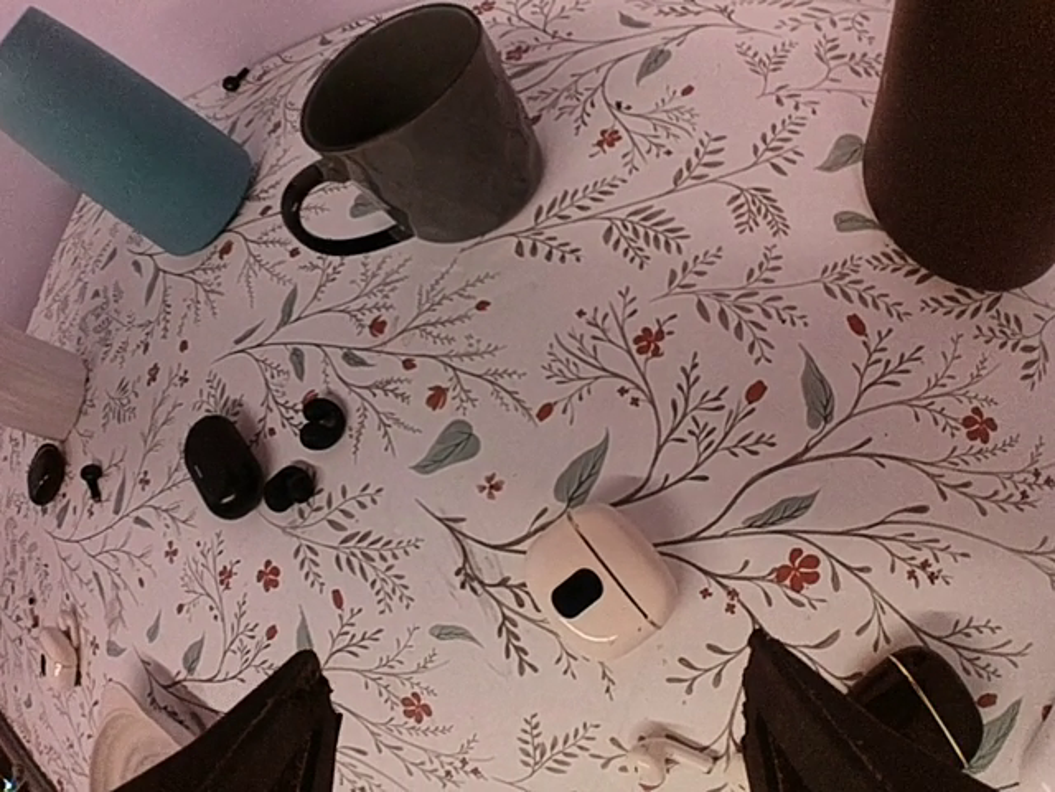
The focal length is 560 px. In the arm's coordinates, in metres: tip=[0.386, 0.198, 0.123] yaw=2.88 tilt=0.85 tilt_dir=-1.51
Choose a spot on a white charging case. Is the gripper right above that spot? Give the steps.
White charging case: at (602, 584)
Spot straight below the gripper: (630, 638)
Gap right in the picture ≈ -0.007 m
Gap up in the picture ≈ 0.019 m
Picture right, in the arm's axes = (cos(yaw), sin(yaw)) = (cos(2.88), sin(2.88)) = (-0.966, 0.259)
Picture up, in the arm's axes = (-sin(yaw), cos(yaw)) = (-0.259, -0.966)
Move = gap right * picture right + gap up * picture up = -0.007 * (-0.966, 0.259) + 0.019 * (-0.259, -0.966) = (0.002, -0.020) m
Target = tip + move = (0.386, 0.198) + (0.002, -0.020) = (0.388, 0.178) m
Length of the move = sqrt(0.002^2 + (-0.020)^2) = 0.02010 m
Lined up (within 0.02 m)? 0.02010 >= 0.02, so no
